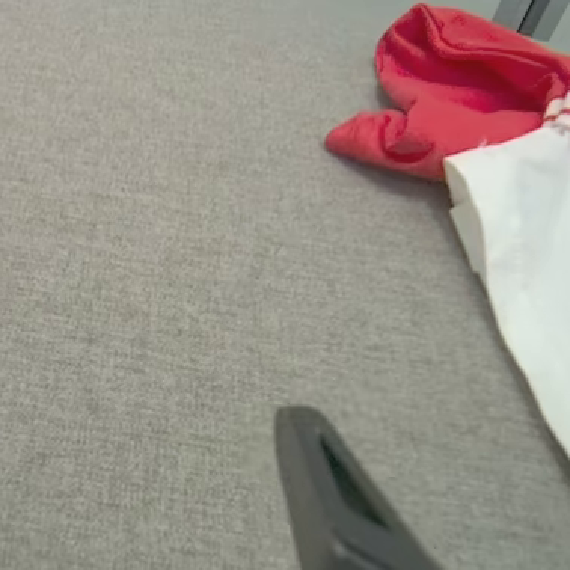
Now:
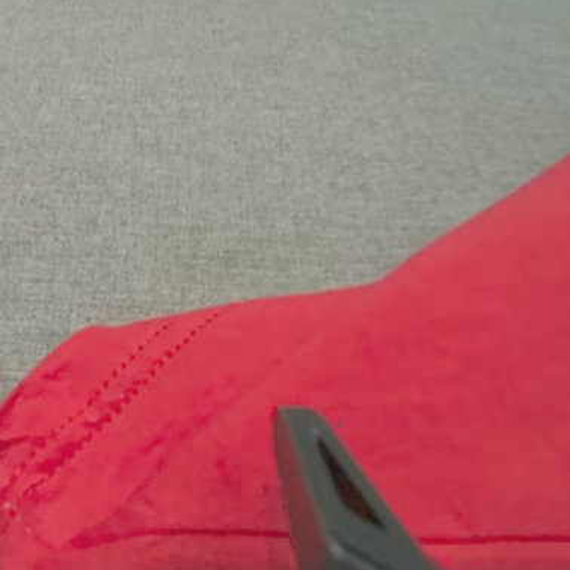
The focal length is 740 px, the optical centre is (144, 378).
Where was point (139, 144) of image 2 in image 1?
[158, 90]
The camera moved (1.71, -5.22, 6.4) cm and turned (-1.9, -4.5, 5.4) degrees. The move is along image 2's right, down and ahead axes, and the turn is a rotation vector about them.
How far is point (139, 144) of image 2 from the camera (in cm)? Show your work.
Same point in image 1: (158, 90)
Lens distortion: small
Corrected for the turn = (158, 90) rotated by (1.9, 4.5, -5.4) degrees = (188, 58)
Disparity in y = 58 − 144 = -86 px
Pixels from centre = 58 − 378 = -320 px
Depth = (focal length × move down − pixels from centre × move ahead) ÷ disparity = (740 × (-5.22) − (-320) × 6.4) ÷ (-86) = (-3862.8 − (-2048)) ÷ (-86) = -1814.8 ÷ (-86) = 21.1 cm
